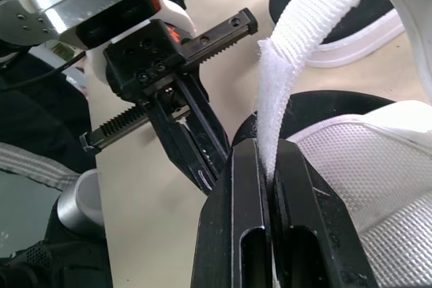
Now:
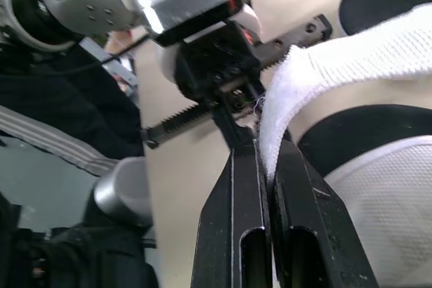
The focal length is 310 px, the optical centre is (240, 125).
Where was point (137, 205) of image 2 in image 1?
[99, 217]
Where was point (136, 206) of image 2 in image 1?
[98, 218]
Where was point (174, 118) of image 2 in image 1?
[112, 121]
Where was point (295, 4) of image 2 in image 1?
[236, 2]
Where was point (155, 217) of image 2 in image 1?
[108, 225]
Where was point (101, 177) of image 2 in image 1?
[63, 192]
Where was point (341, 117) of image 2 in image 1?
hidden
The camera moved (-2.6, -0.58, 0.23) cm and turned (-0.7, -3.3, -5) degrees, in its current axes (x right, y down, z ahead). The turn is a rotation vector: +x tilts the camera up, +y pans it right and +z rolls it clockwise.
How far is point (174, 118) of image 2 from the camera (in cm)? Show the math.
Match in image 1: (112, 121)
Lens distortion: small
Without the rotation = (112, 121) rotated by (0.7, 3.3, 5) degrees = (133, 107)
Parallax in x = 133 - 174 = -41 px
Pixels from centre = 133 - 240 = -107 px
Depth = (focal length * move right - pixels from centre * move ahead) / parallax = (310 * (-2.6) - (-107) * 0.23) / (-41) = (-806 - (-24.61)) / (-41) = -781.39 / (-41) = 19.1 cm
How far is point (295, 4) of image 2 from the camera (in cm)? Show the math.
Match in image 1: (236, 2)
Lens distortion: small
Without the rotation = (236, 2) rotated by (0.7, 3.3, 5) degrees = (265, -2)
Parallax in x = 265 - 295 = -30 px
Pixels from centre = 265 - 240 = 25 px
Depth = (focal length * move right - pixels from centre * move ahead) / parallax = (310 * (-2.6) - 25 * 0.23) / (-30) = (-806 - 5.75) / (-30) = -811.75 / (-30) = 27.1 cm
